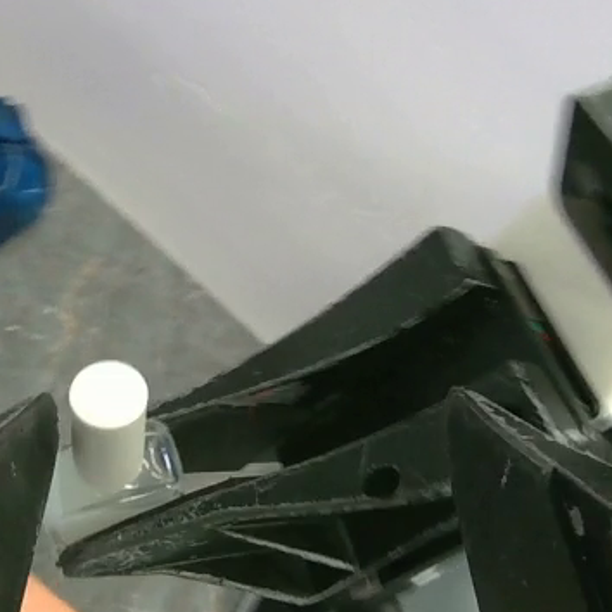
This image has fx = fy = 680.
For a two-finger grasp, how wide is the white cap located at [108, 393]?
14 mm

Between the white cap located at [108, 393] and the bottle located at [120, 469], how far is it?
22 mm

